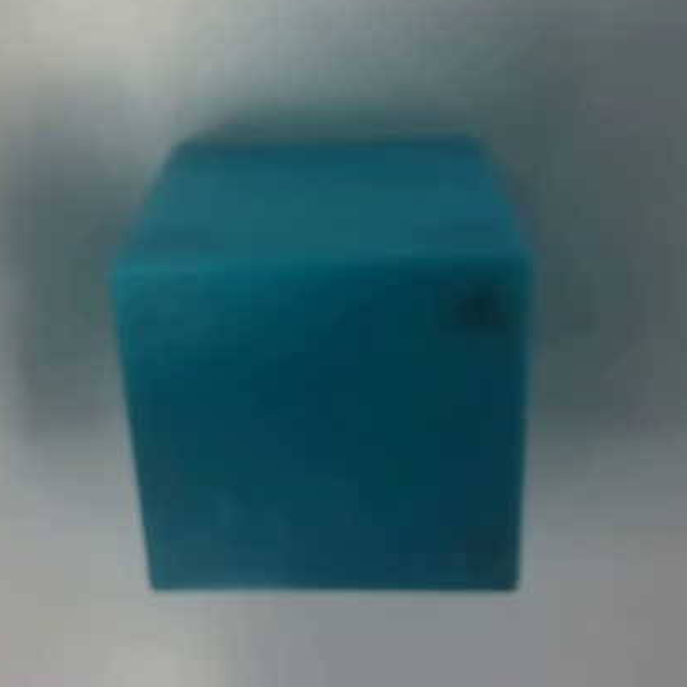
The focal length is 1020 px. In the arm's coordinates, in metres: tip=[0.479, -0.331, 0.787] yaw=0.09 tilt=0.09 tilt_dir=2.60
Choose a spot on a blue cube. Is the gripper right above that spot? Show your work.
Blue cube: pixel (320, 369)
Where the gripper would land: (302, 539)
Gap right in the picture ≈ 0.002 m
Gap up in the picture ≈ 0.028 m
Picture right, in the arm's axes = (cos(yaw), sin(yaw)) = (cos(0.09), sin(0.09)) = (0.996, 0.090)
Picture up, in the arm's axes = (-sin(yaw), cos(yaw)) = (-0.090, 0.996)
Move = gap right × picture right + gap up × picture up = 0.002 × (0.996, 0.090) + 0.028 × (-0.090, 0.996) = (-0.001, 0.028) m
New position = tip + move = (0.479, -0.331) + (-0.001, 0.028) = (0.478, -0.303) m
Length of the move = √((-0.001)² + 0.028²) = 0.028 m
Lined up (within 0.02 m)? 0.028 ≥ 0.02, so no
